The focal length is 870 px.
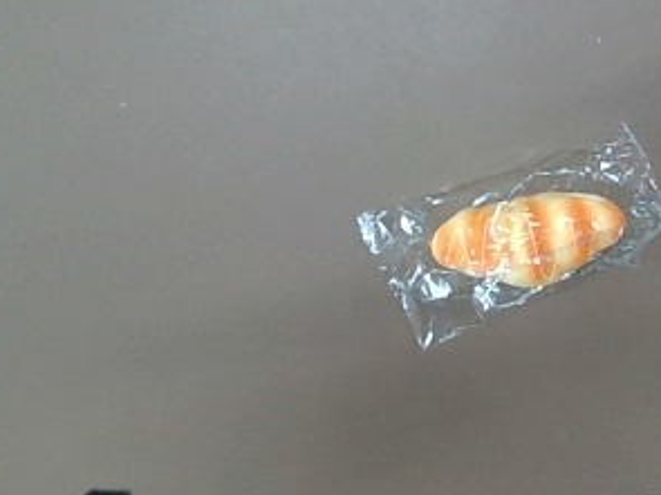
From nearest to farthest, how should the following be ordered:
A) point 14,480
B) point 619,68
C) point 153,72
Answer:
point 619,68 → point 153,72 → point 14,480

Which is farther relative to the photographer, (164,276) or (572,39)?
(164,276)

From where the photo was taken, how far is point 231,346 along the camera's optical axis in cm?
65.4

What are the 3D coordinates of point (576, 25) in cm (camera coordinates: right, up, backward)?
(17.1, 15.4, -58.1)

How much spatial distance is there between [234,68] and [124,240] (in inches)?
5.81

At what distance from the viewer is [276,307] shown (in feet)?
2.114

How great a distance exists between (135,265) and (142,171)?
6.9 centimetres

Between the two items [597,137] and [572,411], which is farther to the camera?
[572,411]

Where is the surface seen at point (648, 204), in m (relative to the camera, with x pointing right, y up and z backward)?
(0.225, 0.030, -0.593)

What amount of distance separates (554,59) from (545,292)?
166 millimetres

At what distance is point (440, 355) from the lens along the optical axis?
635 mm

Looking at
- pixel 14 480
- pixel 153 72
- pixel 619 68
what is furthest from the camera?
pixel 14 480

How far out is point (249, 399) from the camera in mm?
660

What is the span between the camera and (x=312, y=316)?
642 millimetres

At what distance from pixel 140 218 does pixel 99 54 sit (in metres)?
0.118

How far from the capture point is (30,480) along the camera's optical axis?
0.692 meters

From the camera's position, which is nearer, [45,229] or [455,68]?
[455,68]

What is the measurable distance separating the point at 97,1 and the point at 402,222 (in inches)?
10.34

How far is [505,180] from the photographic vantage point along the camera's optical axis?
1.981 feet

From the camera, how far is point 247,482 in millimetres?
673

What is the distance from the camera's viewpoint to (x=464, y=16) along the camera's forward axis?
1.934 ft

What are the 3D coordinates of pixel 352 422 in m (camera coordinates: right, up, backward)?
(0.018, -0.128, -0.653)

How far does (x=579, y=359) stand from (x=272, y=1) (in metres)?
0.337
